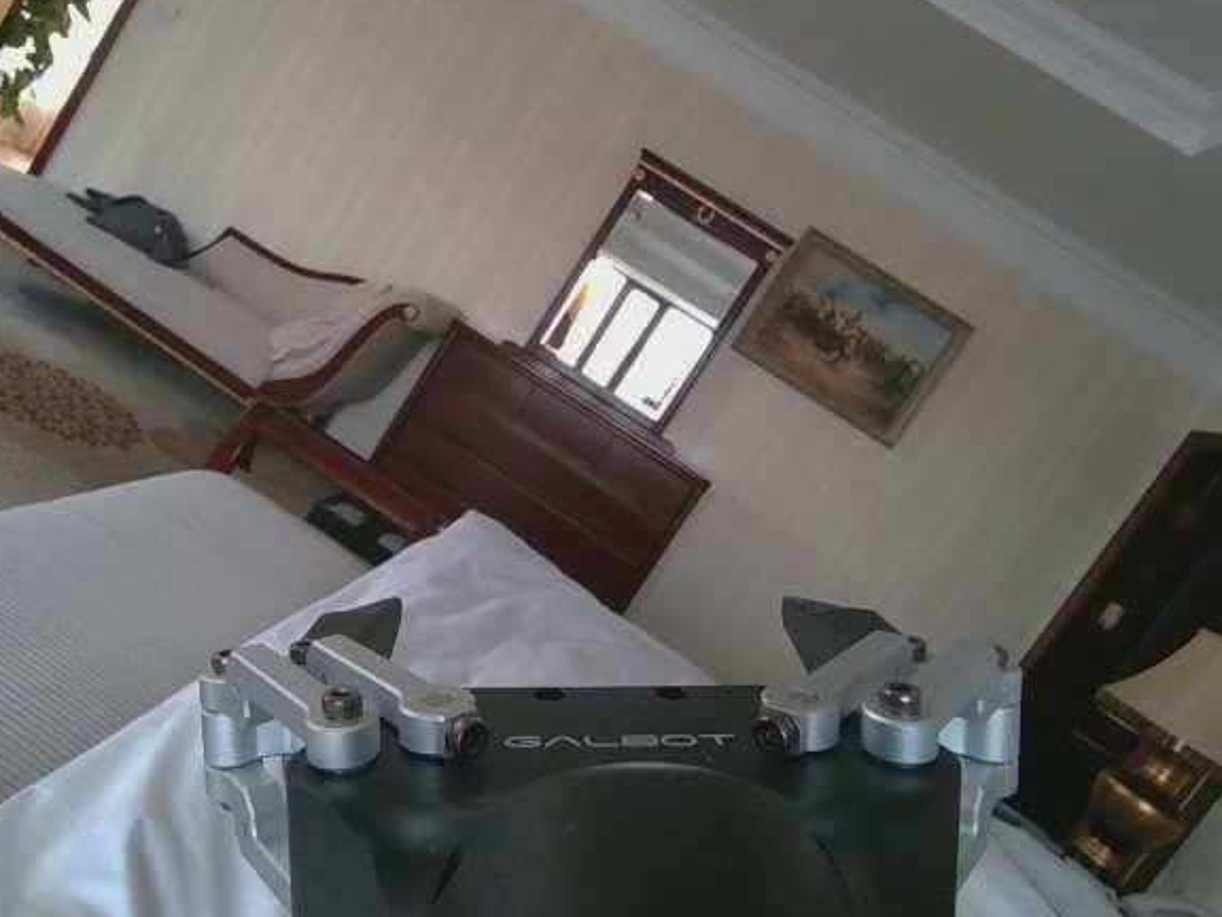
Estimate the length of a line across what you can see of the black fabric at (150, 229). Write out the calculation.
True size ≈ 49.5 cm
Edge pixels: (86, 193), (186, 250)
Size in pixels = √((186 − 86)² + (250 − 193)²) = 115 px
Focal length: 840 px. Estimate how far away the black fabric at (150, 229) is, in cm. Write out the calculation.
Depth = focal length × true size ÷ size in pixels = 840 × 49.5 ÷ 115 = 361.6 cm
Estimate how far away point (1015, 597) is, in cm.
349.6
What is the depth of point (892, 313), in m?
3.492
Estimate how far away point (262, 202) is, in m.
3.728
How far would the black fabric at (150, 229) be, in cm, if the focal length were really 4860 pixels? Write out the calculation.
Depth = focal length × true size ÷ size in pixels = 4860 × 49.5 ÷ 115 = 2091.9 cm
